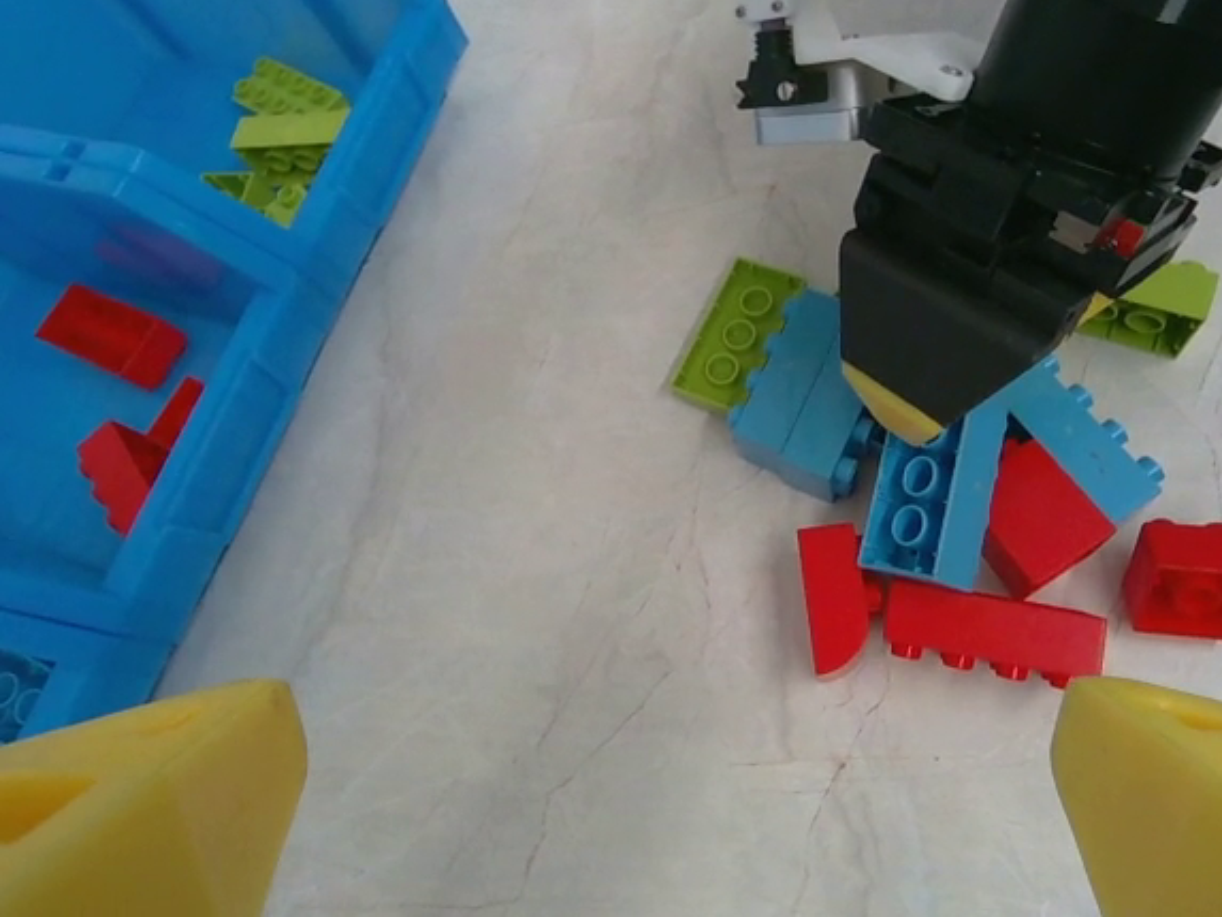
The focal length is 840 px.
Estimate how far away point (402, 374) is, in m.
0.377
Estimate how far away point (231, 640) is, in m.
0.345
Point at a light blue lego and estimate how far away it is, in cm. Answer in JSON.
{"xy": [930, 500], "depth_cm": 26.4}
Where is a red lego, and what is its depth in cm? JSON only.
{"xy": [1197, 581], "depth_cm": 25.1}
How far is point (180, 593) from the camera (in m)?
0.321
